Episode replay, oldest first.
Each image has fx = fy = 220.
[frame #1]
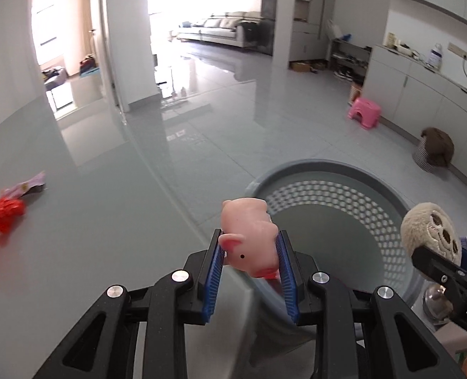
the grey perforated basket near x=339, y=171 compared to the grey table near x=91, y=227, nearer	the grey table
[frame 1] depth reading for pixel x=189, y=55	3.74 m
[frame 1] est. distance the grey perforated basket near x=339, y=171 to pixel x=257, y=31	4.53 m
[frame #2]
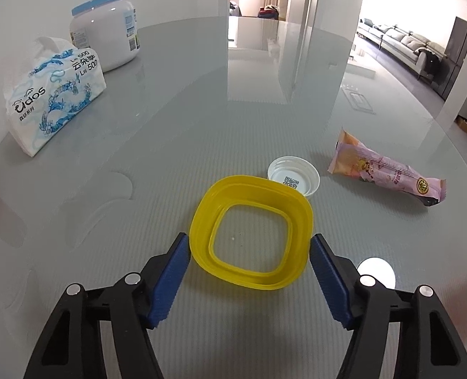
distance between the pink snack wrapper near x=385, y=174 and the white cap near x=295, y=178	0.08 m
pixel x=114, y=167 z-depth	0.18 m
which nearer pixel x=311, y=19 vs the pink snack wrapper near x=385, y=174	the pink snack wrapper near x=385, y=174
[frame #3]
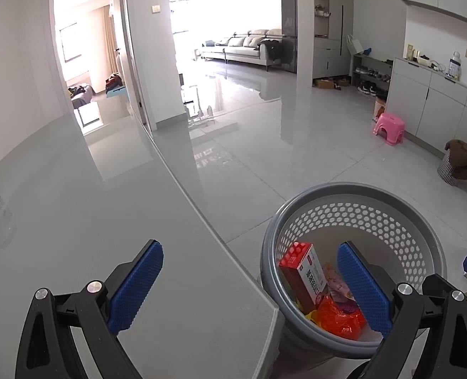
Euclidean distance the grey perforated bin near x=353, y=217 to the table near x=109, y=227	0.39 m
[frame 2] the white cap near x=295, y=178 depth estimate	0.17 m
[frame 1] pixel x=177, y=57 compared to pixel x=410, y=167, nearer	pixel x=410, y=167
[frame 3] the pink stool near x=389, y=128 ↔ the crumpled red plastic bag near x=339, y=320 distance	2.10 m
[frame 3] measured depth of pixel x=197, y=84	3.55 m
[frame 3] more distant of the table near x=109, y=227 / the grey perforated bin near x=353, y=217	the grey perforated bin
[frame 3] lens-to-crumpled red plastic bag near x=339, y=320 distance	0.25 m
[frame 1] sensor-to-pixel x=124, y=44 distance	1.58 m
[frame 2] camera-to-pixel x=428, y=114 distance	0.28 m
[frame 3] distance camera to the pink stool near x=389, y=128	1.66 m
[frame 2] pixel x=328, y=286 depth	0.08 m
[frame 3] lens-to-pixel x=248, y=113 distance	2.37 m
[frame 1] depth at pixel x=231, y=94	2.26 m
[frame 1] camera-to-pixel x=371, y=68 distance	1.65 m
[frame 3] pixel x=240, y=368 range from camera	0.14 m
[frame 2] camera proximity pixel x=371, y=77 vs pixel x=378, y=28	pixel x=371, y=77
